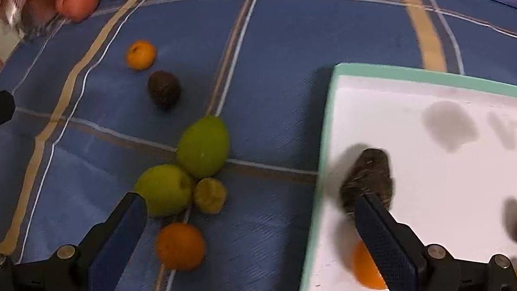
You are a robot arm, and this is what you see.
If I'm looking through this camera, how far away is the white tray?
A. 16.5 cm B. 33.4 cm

A

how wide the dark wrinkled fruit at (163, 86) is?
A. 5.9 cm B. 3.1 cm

B

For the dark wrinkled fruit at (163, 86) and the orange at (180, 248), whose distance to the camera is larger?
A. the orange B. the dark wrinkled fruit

B

